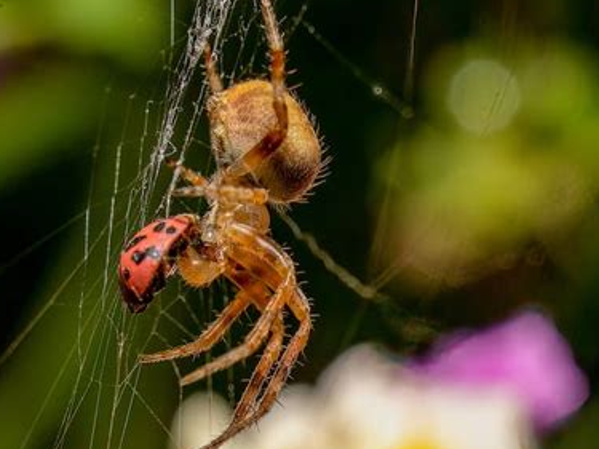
| direct distance the spider @ (238,234)–the red and black insect @ (152,259) | 1.3 cm |
| the purple flower @ (515,365) span | 1.0 cm |
| the red and black insect @ (152,259) range from camera | 10.3 cm |
| estimated depth of the spider @ (238,234) | 11.4 cm |
